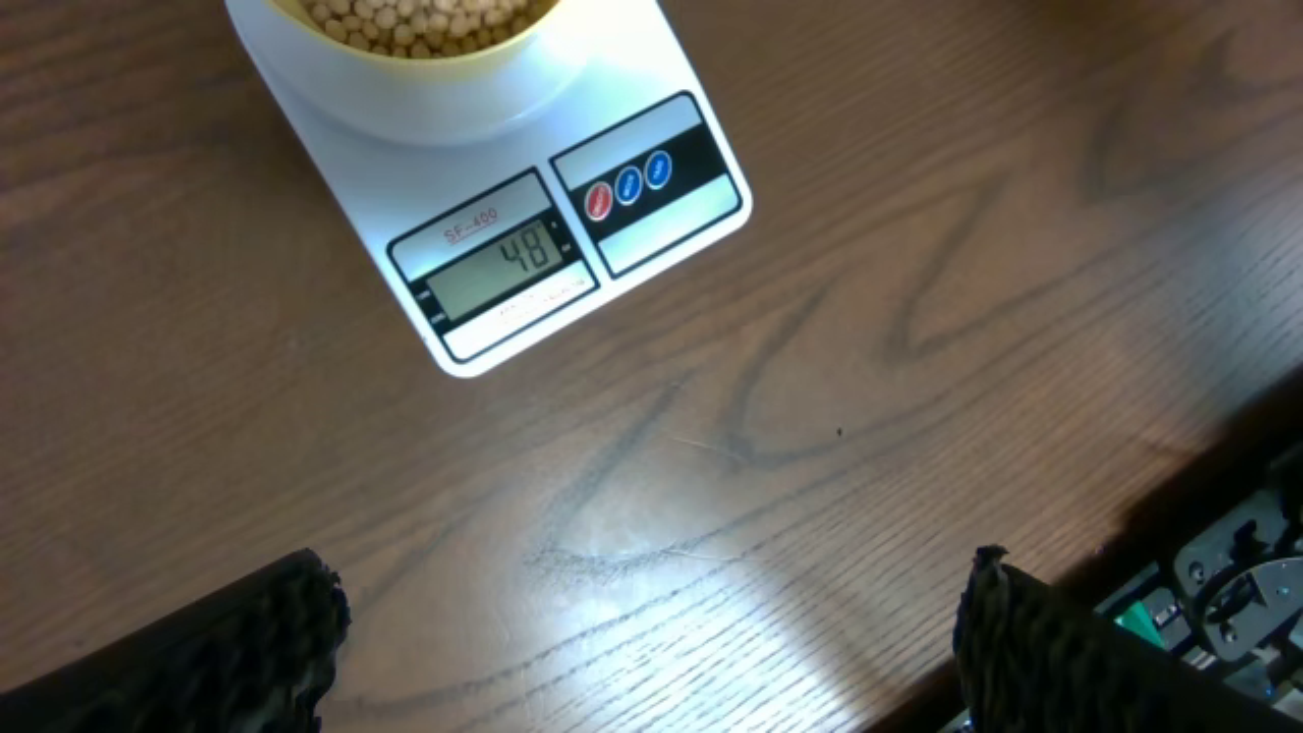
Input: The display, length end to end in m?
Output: ~0.05 m.
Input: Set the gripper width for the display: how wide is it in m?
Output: ~0.02 m.
